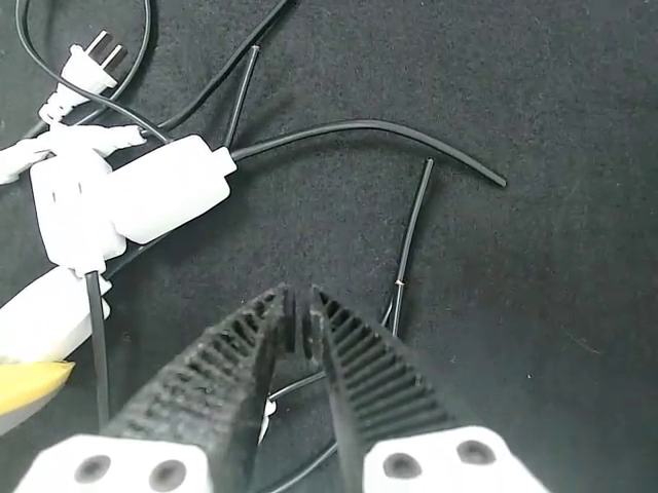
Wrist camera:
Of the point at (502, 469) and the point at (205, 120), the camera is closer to the point at (502, 469).
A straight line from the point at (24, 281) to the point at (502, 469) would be 0.223 m long.
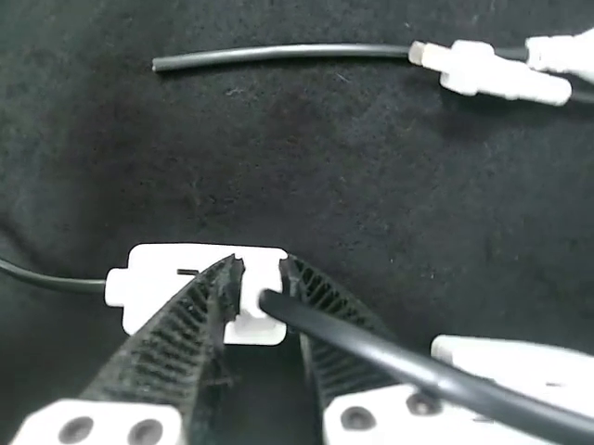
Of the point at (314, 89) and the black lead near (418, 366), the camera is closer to the black lead near (418, 366).
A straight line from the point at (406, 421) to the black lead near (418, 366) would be 0.011 m long.
